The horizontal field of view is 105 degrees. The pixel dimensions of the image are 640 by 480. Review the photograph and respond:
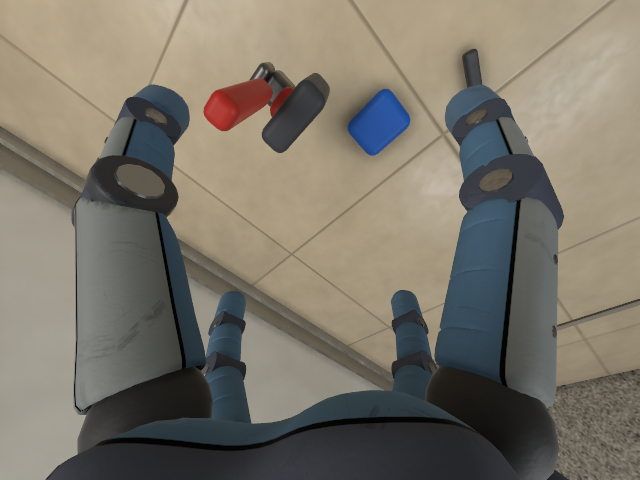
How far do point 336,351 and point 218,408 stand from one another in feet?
4.004

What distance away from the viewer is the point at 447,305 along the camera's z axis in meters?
0.052

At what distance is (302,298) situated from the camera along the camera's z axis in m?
1.059

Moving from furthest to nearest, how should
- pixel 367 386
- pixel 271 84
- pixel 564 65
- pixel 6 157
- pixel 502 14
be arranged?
1. pixel 367 386
2. pixel 6 157
3. pixel 564 65
4. pixel 502 14
5. pixel 271 84

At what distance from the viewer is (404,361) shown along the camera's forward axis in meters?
0.125

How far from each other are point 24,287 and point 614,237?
5.391 ft

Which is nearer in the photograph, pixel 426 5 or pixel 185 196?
pixel 426 5

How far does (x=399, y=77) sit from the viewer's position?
558 millimetres

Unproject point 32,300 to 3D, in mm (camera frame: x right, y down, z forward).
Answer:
(-687, 145, 584)

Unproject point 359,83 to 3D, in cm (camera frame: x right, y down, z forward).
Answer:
(9.2, -36.5, 57.1)

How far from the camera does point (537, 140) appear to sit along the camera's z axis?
61.5 cm

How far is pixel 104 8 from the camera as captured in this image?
524mm

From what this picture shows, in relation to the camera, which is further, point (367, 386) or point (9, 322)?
point (367, 386)

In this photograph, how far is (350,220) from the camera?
2.624 ft

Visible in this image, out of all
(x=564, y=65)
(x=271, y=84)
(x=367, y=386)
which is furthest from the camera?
(x=367, y=386)

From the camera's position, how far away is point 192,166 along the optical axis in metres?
0.728

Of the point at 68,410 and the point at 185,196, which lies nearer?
the point at 68,410

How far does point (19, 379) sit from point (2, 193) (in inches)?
19.33

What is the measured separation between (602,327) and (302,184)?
1.378 m

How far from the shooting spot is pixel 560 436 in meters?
1.236

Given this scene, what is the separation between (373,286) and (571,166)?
67.8 cm

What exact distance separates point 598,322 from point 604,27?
1093 mm

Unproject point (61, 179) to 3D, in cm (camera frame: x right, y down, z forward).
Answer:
(-79.2, -18.5, 74.9)
